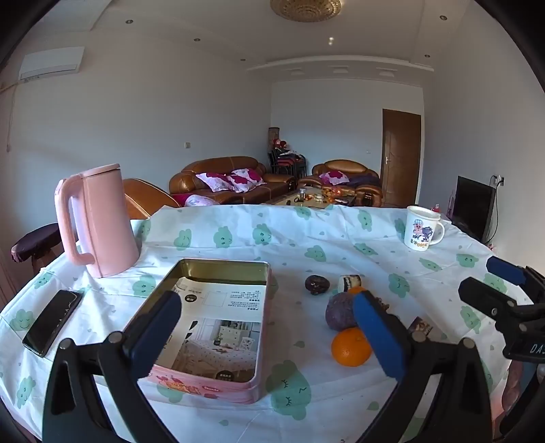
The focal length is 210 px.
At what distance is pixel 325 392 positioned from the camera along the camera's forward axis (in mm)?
157

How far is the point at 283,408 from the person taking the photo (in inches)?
5.68

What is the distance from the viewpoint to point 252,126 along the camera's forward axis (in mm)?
3988

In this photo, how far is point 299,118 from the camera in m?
4.245

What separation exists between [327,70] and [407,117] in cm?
193.7

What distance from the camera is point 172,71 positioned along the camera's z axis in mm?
2053

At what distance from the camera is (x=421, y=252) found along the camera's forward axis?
16.75 inches

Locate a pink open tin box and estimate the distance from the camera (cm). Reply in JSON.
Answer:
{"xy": [218, 382], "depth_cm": 13.2}

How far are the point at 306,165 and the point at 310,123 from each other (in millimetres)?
1015

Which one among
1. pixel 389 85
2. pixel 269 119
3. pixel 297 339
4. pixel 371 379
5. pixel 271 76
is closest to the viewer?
pixel 371 379

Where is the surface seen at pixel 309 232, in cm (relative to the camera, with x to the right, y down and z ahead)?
(10.6, 0.0, 50.6)

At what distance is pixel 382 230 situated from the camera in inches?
20.19

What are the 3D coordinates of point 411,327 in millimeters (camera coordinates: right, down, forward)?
(179, 117, 191)

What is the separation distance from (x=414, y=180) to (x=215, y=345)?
483.5 centimetres

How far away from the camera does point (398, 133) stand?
3.393m

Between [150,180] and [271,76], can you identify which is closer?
[150,180]

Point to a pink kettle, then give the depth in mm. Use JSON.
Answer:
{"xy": [99, 222], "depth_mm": 303}

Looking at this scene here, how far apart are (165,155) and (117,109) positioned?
38.01 inches

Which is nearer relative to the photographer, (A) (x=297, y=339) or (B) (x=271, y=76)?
(A) (x=297, y=339)

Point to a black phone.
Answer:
[53, 322]
